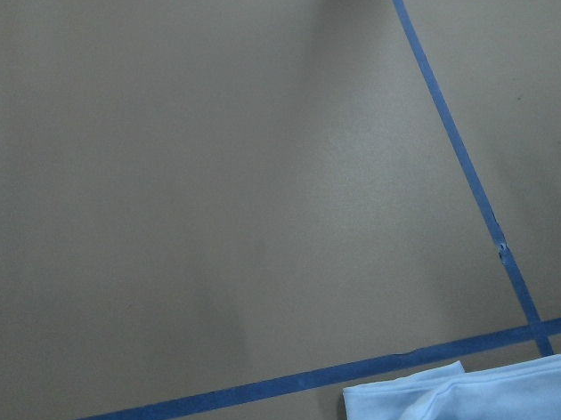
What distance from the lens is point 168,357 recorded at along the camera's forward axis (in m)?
0.254

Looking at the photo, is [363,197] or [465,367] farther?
[363,197]

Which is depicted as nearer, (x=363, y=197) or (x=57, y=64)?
(x=363, y=197)

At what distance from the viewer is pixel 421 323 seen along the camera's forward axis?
0.275 m

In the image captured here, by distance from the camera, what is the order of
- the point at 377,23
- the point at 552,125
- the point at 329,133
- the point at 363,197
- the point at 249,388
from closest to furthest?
the point at 249,388
the point at 363,197
the point at 329,133
the point at 552,125
the point at 377,23

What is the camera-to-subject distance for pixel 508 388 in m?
0.261

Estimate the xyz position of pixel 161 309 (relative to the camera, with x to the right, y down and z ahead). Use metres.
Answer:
(-0.076, 0.064, 0.265)

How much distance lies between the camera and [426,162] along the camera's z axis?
1.072 feet

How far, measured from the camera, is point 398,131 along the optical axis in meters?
0.337

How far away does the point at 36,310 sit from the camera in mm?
258

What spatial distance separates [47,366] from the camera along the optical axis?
0.807ft

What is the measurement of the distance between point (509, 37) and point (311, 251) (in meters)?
0.292

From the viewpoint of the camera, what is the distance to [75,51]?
342 millimetres

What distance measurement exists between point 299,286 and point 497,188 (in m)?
0.176

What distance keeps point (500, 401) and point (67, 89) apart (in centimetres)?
38.0

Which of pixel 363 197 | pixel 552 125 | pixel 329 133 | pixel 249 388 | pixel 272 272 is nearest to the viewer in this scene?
pixel 249 388

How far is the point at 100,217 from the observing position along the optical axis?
0.286 meters

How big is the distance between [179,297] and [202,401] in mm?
65

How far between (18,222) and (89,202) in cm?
4.7

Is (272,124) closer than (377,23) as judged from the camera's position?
Yes

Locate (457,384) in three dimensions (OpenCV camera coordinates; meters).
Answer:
(0.111, 0.110, 0.259)

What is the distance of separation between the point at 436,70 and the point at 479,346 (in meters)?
0.233

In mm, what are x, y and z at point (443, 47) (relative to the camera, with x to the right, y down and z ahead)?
(148, -148, 378)
